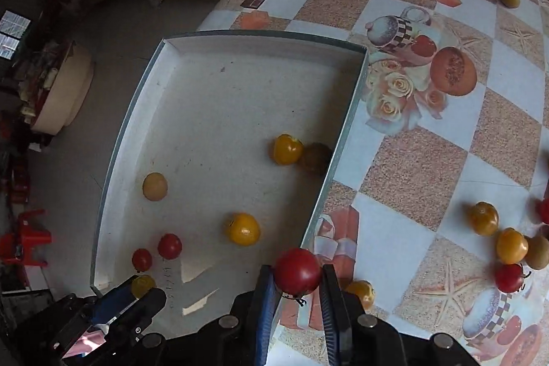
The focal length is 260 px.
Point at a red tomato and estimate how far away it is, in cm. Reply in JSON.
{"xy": [298, 271], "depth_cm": 10.7}
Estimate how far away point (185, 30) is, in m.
1.00
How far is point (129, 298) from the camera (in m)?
0.17
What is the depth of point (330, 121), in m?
0.18
